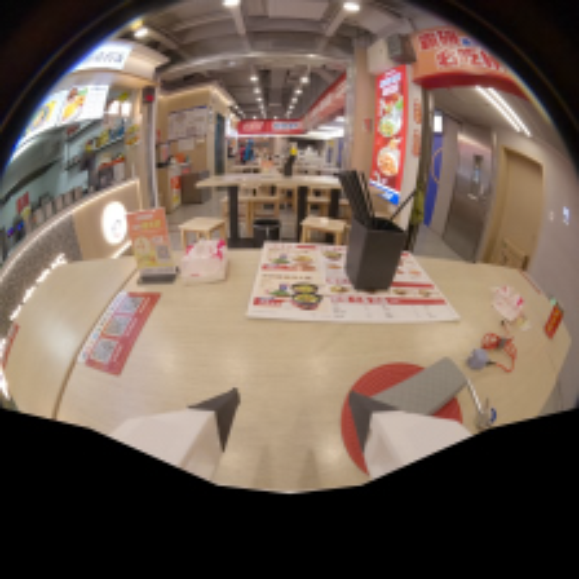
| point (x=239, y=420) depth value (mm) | 219 |
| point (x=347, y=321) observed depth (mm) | 358 |
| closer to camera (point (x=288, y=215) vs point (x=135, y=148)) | point (x=135, y=148) |
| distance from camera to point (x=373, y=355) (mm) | 302 |
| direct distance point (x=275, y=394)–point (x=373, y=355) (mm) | 151 |
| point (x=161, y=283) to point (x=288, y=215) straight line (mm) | 3246 |
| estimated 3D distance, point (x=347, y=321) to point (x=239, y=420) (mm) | 226 |
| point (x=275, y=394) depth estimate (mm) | 250 |
